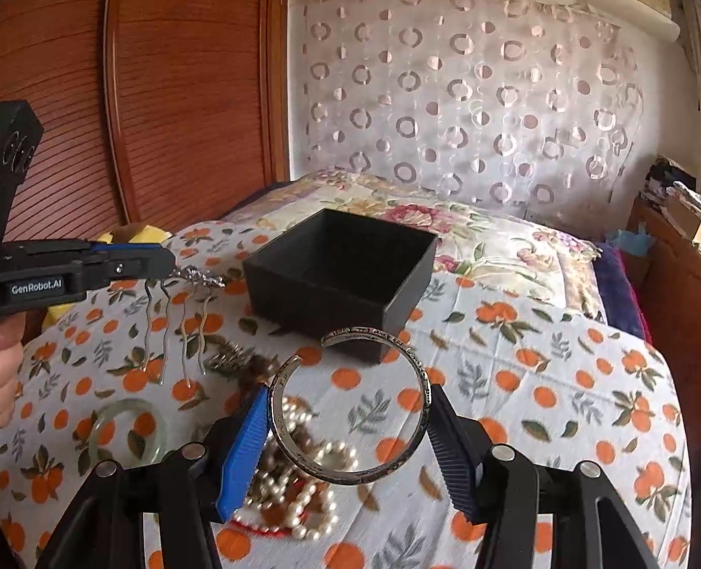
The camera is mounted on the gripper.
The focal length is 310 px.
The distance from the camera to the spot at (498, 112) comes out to 155.4 cm.
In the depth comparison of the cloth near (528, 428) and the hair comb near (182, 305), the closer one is the cloth.
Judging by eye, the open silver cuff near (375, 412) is 19.5 cm from the camera.
